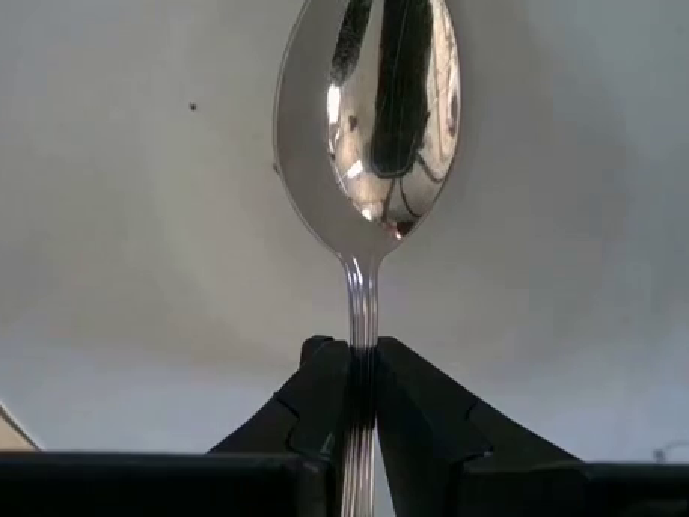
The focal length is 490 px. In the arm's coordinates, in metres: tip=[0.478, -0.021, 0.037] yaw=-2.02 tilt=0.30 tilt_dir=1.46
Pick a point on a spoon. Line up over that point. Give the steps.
Spoon: at (367, 107)
Where the gripper would land: (386, 293)
Offset right in the image ≈ -0.005 m
Offset up in the image ≈ 0.052 m
Image right, in the arm's axes = (cos(yaw), sin(yaw)) = (cos(-2.02), sin(-2.02)) = (-0.434, -0.901)
Image up, in the arm's axes = (-sin(yaw), cos(yaw)) = (0.901, -0.434)
Move = offset right × image right + offset up × image up = -0.005 × (-0.434, -0.901) + 0.052 × (0.901, -0.434) = (0.049, -0.018) m
Goal = tip + move = (0.478, -0.021) + (0.049, -0.018) = (0.527, -0.039) m
Distance to move = √(0.049² + (-0.018)²) = 0.052 m
Already lined up (within 0.02 m)? 0.052 ≥ 0.02, so no
